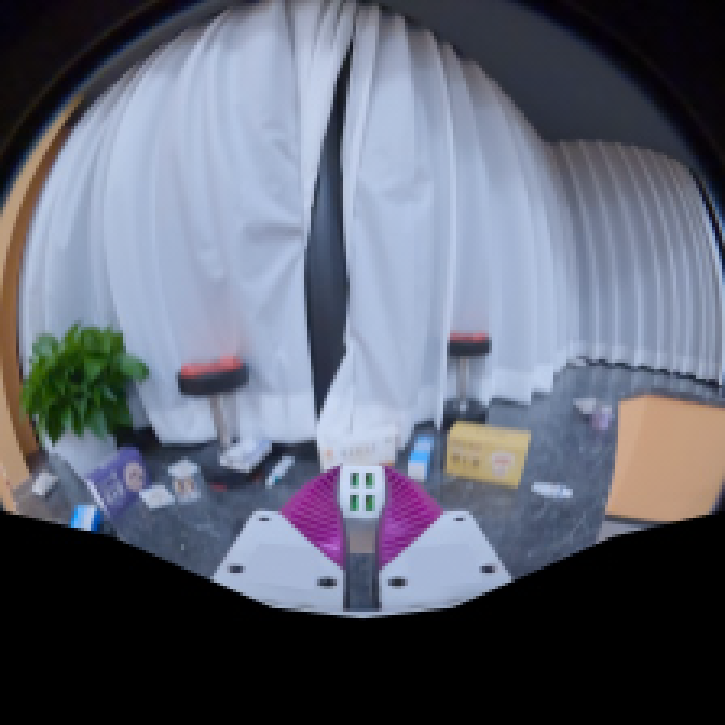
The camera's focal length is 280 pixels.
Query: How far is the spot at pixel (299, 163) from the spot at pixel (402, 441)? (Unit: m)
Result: The real-world distance between the spot at pixel (299, 163) and the spot at pixel (402, 441) is approximately 0.687m.
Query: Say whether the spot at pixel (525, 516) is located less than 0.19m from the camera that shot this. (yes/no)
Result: No
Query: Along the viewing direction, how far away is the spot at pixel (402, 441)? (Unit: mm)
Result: The distance between the lens and the spot at pixel (402, 441) is 670mm.
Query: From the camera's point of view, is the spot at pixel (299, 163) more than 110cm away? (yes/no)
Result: No
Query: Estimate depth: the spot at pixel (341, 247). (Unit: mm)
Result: The camera sees the spot at pixel (341, 247) at a depth of 587mm.
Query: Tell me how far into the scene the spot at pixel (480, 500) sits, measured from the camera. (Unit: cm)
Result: The distance between the lens and the spot at pixel (480, 500) is 46.0cm.
